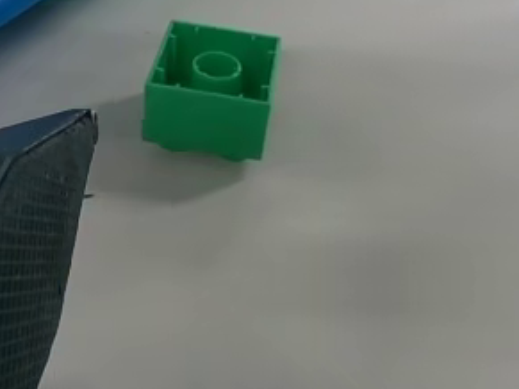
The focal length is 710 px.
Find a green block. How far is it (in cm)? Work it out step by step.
Location: (207, 100)
Edge pixels: (148, 81), (271, 100)
Apparent span = sqrt((271 - 148)^2 + (100 - 81)^2) = 124 px
Physical span ≈ 3.3 cm
Depth = focal length * physical span / apparent span = 710 * 3.3 / 124 = 18.9 cm
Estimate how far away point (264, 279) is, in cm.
16.5
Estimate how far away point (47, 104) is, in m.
0.202
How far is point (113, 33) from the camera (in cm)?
23.4
